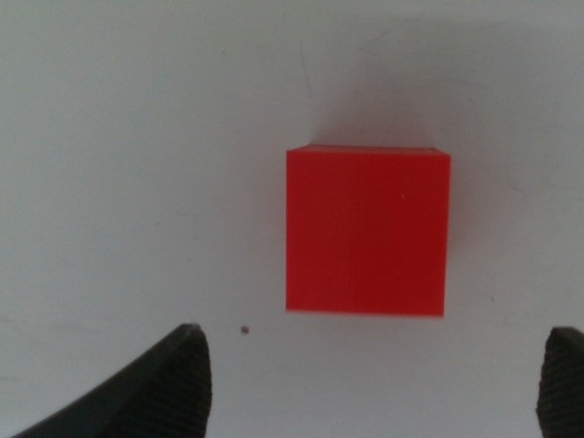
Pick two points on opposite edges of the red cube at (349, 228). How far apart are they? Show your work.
True size ≈ 4.8 cm
Opposite edges: (287, 227), (445, 232)
Size in pixels = √((445 - 287)² + (232 - 227)²) = 158 px
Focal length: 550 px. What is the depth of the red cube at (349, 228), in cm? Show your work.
Distance from the camera = focal length × true size / size in pixels = 550 × 4.8 / 158 = 16.7 cm
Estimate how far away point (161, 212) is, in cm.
22.4
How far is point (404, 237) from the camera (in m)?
0.167
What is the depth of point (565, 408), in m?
0.105
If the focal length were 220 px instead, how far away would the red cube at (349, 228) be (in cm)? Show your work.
Distance from the camera = focal length × true size / size in pixels = 220 × 4.8 / 158 = 6.7 cm
